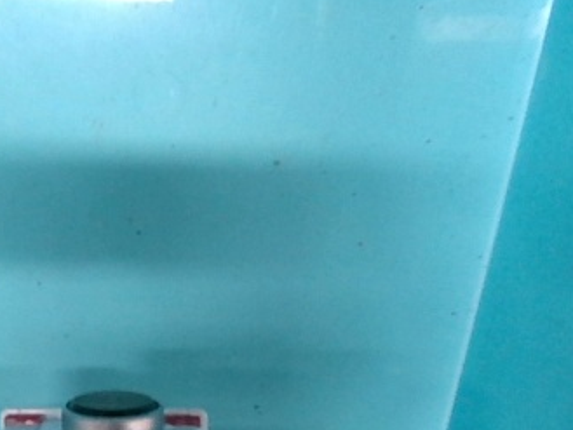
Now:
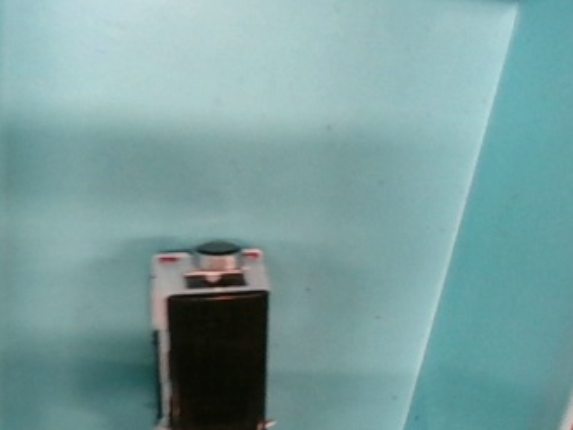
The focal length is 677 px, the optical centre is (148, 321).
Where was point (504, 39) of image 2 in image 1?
[538, 22]
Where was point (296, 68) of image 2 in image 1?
[221, 71]
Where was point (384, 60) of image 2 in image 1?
[356, 56]
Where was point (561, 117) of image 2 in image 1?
out of view
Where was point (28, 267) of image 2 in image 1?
out of view
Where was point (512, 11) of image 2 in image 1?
out of view
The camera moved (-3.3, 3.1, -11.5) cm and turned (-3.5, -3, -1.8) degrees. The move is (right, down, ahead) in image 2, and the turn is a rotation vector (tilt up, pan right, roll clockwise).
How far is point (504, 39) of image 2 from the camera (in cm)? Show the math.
Same point in image 1: (538, 22)
Lens distortion: small
Corrected for the turn = (538, 22) rotated by (3.5, 3, 1.8) degrees = (610, -26)
Shift in x = 610 − 504 = 106 px
Pixels from centre = 610 − 148 = 462 px
Depth = (focal length × move right − pixels from centre × move ahead) / shift = (677 × (-3.3) − 462 × (-11.5)) / 106 = (-2234.1 − (-5313)) / 106 = 3078.9 / 106 = 29.0 cm
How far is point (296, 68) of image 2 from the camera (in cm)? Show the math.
Same point in image 1: (221, 71)
Lens distortion: small
Corrected for the turn = (221, 71) rotated by (3.5, 3, 1.8) degrees = (268, 24)
Shift in y = 24 − 68 = -44 px
Pixels from centre = 24 − 321 = -297 px
Depth = (focal length × move down − pixels from centre × move ahead) / shift = (677 × 3.1 − (-297) × (-11.5)) / (-44) = (2098.7 − 3415.5) / (-44) = -1316.8 / (-44) = 29.9 cm
